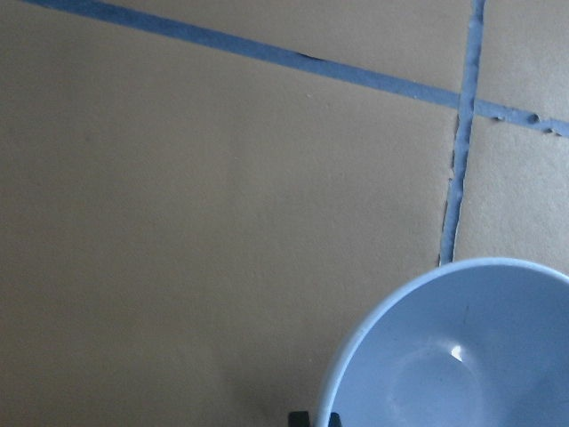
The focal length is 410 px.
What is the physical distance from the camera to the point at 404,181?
23.1cm

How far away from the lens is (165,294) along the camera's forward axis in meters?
0.20

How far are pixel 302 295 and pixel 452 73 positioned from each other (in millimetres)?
156

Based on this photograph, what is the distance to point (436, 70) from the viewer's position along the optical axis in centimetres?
24.1

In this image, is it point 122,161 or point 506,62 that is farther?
point 506,62

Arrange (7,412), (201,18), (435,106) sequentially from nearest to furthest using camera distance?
(7,412) < (201,18) < (435,106)

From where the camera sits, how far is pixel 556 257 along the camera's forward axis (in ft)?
0.80

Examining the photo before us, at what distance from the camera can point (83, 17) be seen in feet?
0.68

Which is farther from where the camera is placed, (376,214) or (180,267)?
(376,214)

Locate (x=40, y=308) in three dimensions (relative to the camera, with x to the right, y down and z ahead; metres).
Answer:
(-0.113, 0.043, 0.190)

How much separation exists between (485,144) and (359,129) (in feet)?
0.26

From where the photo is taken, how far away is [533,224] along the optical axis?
24.4 cm

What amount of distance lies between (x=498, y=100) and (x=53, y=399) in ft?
0.94

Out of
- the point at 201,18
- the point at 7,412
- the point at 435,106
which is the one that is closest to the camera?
the point at 7,412

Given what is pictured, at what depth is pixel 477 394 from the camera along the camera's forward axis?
0.20 meters

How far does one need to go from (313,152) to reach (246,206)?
4.7 centimetres

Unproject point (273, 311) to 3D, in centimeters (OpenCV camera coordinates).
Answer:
(-0.6, 4.9, 21.0)

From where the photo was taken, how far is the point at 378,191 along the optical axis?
227mm

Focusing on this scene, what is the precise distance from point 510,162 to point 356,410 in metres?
0.17

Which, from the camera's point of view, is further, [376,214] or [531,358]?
[376,214]

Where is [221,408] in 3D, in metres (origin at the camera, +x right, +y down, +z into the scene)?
(-0.031, 0.094, 0.201)

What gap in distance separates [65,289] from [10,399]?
53 millimetres

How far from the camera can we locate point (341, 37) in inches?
9.12
